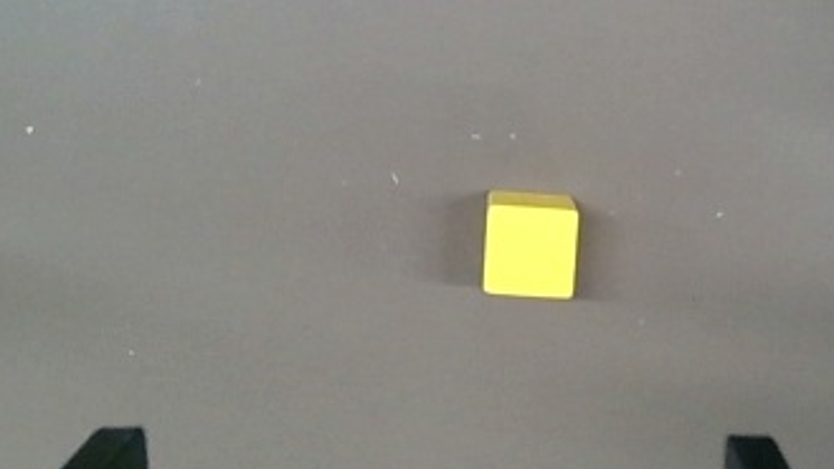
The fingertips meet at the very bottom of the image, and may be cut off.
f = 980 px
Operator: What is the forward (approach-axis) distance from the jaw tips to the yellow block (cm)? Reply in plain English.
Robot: Something like 36.6 centimeters.
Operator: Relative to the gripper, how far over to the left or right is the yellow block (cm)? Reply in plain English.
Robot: I'd say 2.5 centimeters to the right.
